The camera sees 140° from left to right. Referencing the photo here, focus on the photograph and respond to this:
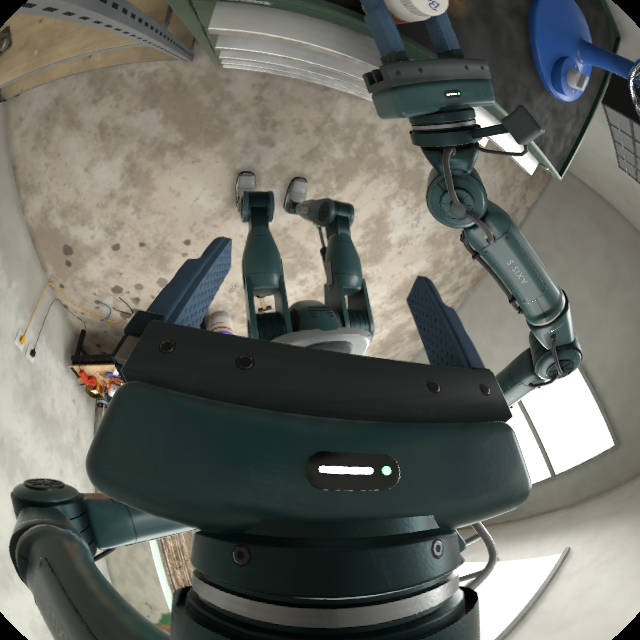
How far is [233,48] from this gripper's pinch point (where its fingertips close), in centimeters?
37.6

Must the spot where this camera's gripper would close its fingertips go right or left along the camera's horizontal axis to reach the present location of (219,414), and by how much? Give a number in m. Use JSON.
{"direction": "left", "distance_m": 0.023}

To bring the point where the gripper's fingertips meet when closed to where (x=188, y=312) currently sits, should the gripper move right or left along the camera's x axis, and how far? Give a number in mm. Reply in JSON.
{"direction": "left", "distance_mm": 53}

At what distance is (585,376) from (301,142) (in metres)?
2.656

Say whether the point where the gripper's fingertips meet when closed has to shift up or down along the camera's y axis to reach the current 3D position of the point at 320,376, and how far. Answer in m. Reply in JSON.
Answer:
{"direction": "down", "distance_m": 0.043}

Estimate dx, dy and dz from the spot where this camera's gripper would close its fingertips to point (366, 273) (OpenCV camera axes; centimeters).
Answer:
(33.3, -30.7, 169.9)

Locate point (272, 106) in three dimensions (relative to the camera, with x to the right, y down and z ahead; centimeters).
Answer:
(-20.1, -90.1, 83.2)

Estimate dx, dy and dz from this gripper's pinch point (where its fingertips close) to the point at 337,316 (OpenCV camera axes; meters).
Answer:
(0.045, 0.020, 0.563)

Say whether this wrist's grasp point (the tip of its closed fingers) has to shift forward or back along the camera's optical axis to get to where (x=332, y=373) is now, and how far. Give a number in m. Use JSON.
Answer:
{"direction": "back", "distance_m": 0.087}

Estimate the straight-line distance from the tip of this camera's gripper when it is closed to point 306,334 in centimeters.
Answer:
46.4

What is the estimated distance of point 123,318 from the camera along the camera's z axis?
1.430 metres

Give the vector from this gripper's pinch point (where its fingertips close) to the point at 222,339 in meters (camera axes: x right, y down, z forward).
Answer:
(-0.028, 0.035, -0.086)

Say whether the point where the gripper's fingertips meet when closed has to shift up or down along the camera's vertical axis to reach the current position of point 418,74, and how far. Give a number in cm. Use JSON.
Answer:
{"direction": "up", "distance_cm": 15.7}

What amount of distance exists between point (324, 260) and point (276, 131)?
2.148 ft

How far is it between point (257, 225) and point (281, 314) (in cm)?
26.7

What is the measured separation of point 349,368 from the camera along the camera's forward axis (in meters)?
0.066

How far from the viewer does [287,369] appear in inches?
2.41

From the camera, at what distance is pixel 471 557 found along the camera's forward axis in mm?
1502

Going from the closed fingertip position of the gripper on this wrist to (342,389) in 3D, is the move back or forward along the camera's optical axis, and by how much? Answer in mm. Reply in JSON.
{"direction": "back", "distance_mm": 90}

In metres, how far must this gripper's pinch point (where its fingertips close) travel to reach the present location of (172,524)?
0.304
